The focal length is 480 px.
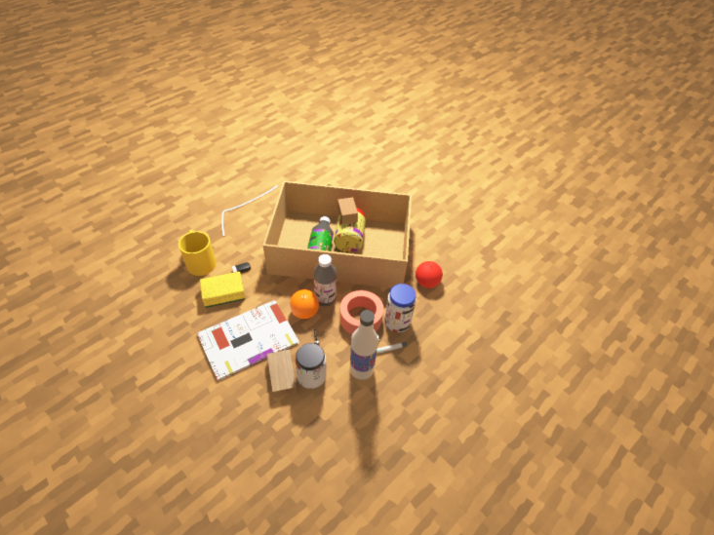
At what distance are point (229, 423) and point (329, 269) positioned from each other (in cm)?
42.3

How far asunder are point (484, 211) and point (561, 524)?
0.907 meters

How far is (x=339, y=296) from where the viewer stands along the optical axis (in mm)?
1303

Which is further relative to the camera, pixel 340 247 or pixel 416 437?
pixel 340 247

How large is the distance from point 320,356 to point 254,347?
0.206m

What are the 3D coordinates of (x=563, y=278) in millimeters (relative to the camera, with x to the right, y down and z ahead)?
(594, 31, 1378)

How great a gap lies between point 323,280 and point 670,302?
3.196 feet

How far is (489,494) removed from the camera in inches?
39.18

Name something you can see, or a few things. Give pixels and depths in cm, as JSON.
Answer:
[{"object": "box", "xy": [347, 210], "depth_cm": 134.3}, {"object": "book", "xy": [247, 339], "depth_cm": 119.5}, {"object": "bottle", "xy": [325, 281], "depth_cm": 119.6}]

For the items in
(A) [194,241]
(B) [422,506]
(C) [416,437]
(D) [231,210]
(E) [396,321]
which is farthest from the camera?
(D) [231,210]

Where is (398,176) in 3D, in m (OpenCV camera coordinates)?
(0.141, -0.309, 1.635)

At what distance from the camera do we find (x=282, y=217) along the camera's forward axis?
4.711 ft

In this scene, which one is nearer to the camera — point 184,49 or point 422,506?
point 422,506

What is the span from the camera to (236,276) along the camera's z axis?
4.208 feet

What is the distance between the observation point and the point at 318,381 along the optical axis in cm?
110.6

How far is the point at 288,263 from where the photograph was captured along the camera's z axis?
4.255ft

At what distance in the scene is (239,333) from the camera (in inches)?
47.45

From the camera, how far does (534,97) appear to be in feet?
6.539
